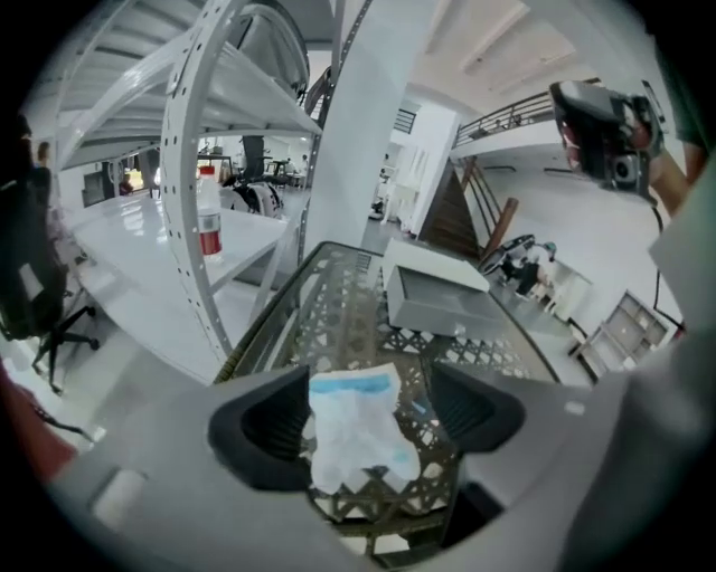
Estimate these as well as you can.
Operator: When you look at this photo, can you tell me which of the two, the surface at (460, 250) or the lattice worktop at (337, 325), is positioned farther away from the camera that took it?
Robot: the surface at (460, 250)
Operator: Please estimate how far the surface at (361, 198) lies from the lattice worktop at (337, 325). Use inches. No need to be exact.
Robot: 17in
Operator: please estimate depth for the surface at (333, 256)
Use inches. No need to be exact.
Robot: 17in
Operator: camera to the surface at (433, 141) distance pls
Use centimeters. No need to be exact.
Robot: 221cm
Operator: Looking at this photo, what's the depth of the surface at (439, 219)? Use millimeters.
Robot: 3094mm
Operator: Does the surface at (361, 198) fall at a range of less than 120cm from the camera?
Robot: yes
